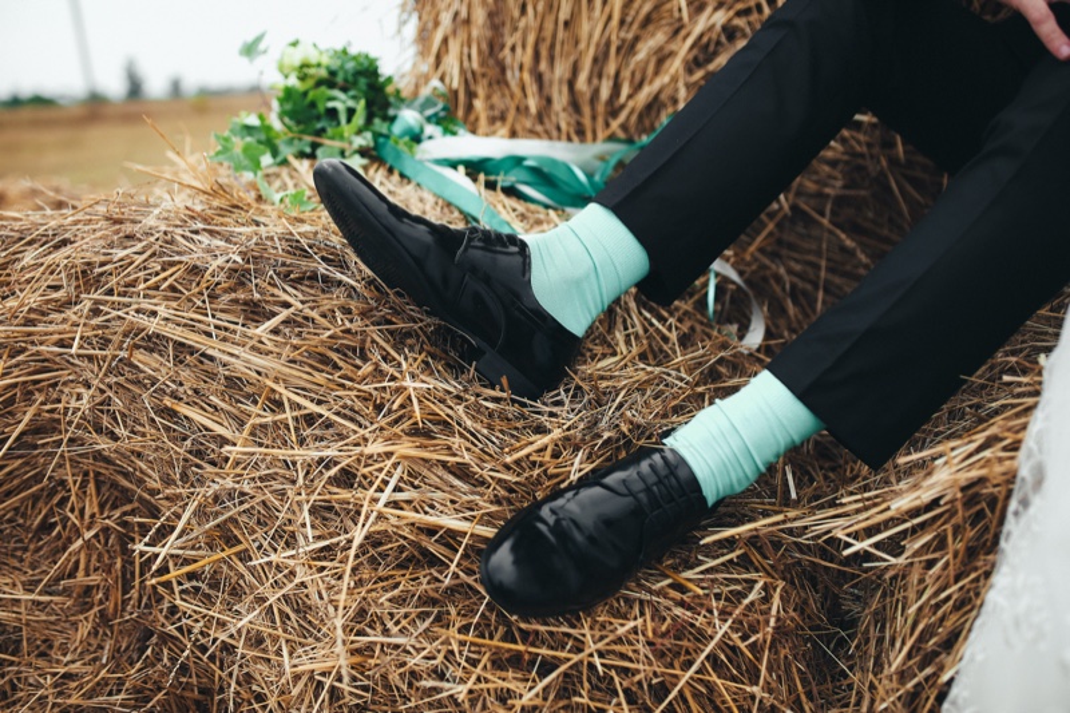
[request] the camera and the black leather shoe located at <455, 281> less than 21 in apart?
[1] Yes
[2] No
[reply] 2
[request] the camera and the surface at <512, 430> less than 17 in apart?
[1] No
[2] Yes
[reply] 1
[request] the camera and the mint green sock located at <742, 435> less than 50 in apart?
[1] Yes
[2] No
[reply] 1
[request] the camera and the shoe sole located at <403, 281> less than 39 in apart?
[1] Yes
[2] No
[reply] 1
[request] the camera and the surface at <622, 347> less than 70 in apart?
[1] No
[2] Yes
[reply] 2
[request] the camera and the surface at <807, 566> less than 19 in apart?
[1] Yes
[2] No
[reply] 2
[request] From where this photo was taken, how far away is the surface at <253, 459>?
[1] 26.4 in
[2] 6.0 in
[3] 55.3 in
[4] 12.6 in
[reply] 1
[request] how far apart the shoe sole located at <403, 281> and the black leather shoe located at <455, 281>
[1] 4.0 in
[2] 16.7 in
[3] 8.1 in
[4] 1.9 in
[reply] 4
